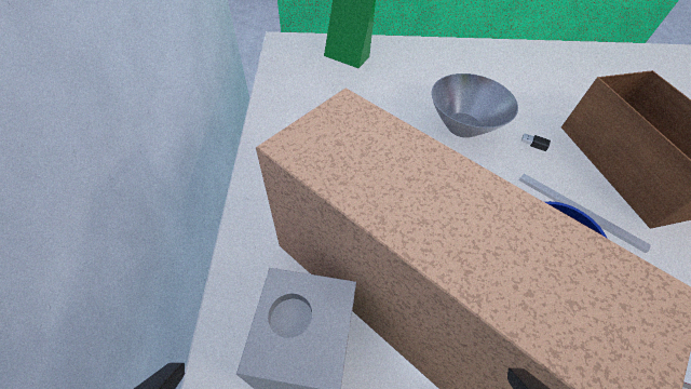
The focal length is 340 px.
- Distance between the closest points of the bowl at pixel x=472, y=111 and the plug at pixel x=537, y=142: 0.04 m
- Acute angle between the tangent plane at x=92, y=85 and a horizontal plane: 90°
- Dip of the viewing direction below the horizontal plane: 53°
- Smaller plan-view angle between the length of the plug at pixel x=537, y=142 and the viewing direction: 66°
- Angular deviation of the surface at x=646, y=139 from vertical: 0°
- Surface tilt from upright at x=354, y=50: 20°
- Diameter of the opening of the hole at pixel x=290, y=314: 0.03 m
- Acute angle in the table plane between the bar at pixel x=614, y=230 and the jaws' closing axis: 41°
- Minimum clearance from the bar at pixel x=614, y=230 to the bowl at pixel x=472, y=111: 0.06 m
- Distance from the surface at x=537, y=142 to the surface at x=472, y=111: 0.09 m
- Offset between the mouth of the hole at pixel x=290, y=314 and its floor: 0.01 m
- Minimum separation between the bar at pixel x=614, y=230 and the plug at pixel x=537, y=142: 0.05 m
